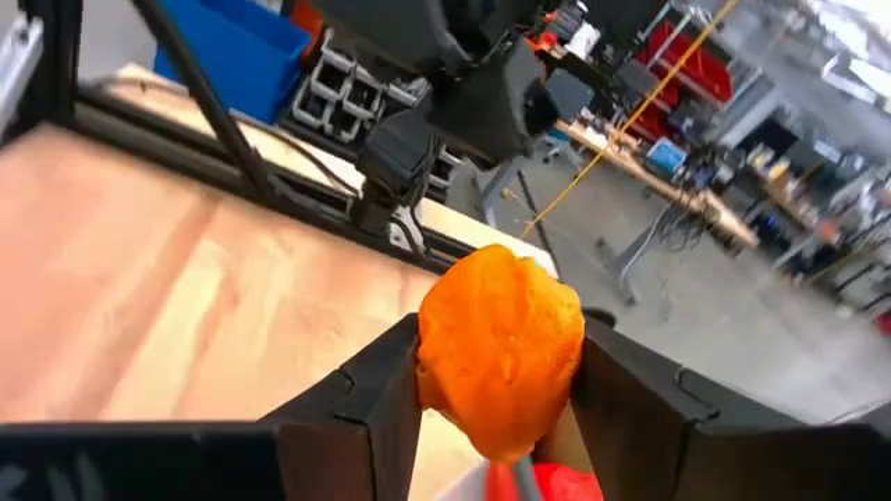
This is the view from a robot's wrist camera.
Quick check: width of the small round orange toy fruit?
A: 6.2 cm
B: 1.2 cm
C: 3.6 cm
D: 2.0 cm
Answer: C
